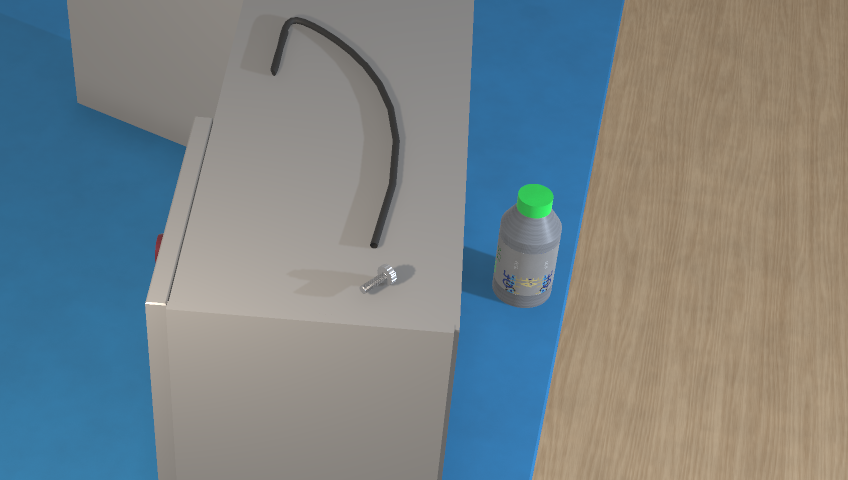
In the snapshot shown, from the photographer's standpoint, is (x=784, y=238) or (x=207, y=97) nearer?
(x=207, y=97)

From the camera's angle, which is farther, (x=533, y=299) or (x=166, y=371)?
(x=533, y=299)

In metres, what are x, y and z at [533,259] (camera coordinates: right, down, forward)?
(0.094, 0.017, 1.307)

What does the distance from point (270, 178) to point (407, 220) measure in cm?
10.6

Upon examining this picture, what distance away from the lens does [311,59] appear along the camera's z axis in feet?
3.98

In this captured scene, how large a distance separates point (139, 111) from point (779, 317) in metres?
1.42

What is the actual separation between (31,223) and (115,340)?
171 mm

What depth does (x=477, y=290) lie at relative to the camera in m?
1.36

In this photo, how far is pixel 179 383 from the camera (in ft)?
3.42

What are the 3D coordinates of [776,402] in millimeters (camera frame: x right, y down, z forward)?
(558, 257, 2420)

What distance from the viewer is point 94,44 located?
1452mm

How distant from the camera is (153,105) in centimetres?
146.3

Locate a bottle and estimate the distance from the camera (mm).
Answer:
(527, 249), 1299 mm

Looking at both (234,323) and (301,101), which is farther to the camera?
(301,101)

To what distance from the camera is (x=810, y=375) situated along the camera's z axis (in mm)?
2470

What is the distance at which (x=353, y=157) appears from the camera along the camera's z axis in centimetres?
112.7

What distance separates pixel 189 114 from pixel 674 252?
54.97 inches

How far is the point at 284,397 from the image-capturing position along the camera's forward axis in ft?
3.44
